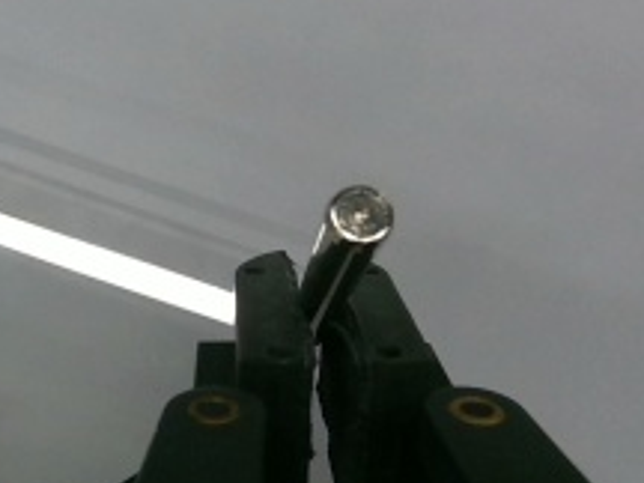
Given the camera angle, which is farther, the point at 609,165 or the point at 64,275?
the point at 609,165

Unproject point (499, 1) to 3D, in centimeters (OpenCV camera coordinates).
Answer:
(4.9, -6.7, 19.0)

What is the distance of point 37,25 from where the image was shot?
0.165 metres

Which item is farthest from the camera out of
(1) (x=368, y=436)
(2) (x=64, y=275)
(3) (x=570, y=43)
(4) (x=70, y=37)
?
(3) (x=570, y=43)

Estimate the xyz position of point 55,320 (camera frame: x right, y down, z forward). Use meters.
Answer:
(-0.058, 0.017, 0.135)

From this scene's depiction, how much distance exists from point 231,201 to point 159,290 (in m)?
0.028

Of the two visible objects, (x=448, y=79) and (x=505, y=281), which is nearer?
(x=505, y=281)

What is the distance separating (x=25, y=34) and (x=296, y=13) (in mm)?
72

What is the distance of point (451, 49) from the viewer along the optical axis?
0.181 meters

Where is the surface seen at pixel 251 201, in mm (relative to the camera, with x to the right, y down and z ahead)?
(-17, -10, 154)

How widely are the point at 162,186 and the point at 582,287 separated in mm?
101

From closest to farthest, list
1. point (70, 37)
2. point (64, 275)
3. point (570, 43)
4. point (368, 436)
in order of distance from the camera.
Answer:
point (368, 436), point (64, 275), point (70, 37), point (570, 43)

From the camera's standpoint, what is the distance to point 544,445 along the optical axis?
0.067 m

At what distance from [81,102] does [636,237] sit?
14.0cm

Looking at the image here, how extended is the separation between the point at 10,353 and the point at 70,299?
0.66 inches

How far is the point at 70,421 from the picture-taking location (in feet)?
0.418

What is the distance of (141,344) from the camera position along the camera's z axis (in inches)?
5.36

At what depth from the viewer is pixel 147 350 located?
0.136 meters

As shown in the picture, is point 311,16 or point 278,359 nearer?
point 278,359

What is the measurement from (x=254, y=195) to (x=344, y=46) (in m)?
0.051

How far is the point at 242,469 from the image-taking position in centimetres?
6.0

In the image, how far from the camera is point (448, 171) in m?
0.165

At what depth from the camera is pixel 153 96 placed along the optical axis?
162 mm
